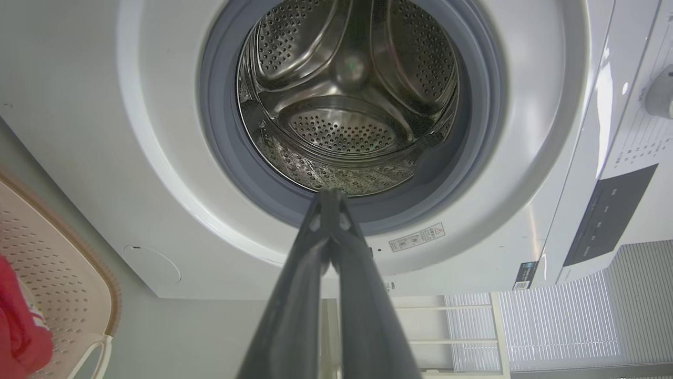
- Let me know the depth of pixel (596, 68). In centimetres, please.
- 22.9 centimetres
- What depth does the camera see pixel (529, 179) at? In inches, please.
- 12.0 inches
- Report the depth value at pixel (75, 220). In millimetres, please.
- 422 millimetres
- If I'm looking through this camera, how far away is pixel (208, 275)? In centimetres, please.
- 46.7 centimetres
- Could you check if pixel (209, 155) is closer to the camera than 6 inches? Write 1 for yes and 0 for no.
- 0
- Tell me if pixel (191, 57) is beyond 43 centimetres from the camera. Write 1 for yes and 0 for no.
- 0
